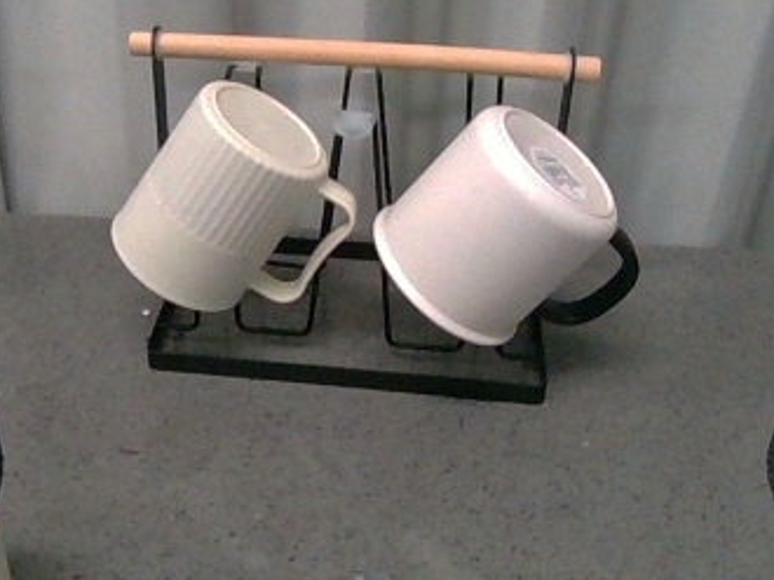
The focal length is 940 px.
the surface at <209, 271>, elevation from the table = 8.4 cm
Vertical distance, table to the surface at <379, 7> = 16.3 cm
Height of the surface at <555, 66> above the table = 17.7 cm
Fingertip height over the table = 28.0 cm
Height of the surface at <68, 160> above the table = 4.1 cm
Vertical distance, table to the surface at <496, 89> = 14.4 cm
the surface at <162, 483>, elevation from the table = 0.0 cm
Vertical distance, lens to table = 35.0 cm
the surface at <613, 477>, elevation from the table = 0.0 cm
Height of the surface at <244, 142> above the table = 15.5 cm
